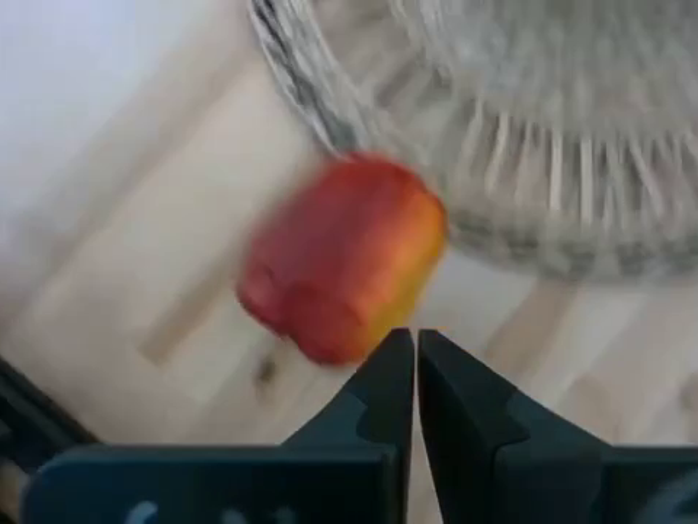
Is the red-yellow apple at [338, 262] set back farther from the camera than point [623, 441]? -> No.
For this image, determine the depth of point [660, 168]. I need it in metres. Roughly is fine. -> 0.22 metres.
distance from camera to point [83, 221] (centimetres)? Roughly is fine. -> 23 centimetres.
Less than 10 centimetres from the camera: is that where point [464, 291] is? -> No.
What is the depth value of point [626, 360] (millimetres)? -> 221 millimetres.
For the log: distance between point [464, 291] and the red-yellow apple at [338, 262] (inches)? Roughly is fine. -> 3 inches.
